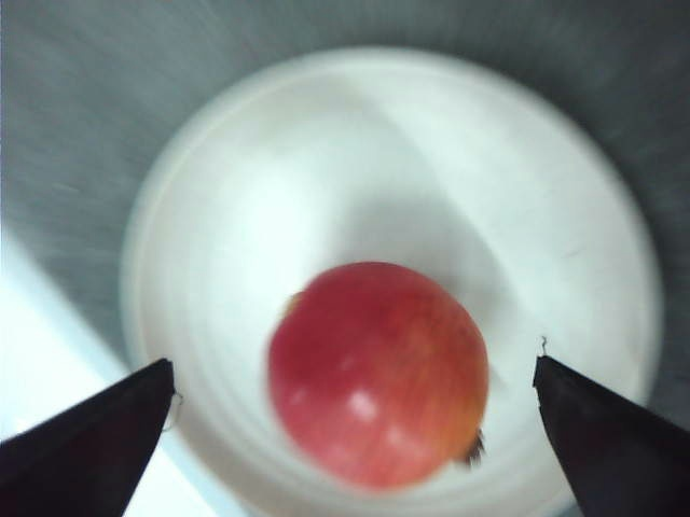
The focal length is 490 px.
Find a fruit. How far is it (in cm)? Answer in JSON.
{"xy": [380, 368], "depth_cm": 13.5}
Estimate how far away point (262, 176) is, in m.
0.180
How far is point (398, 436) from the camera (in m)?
0.139
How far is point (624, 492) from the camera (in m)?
0.082
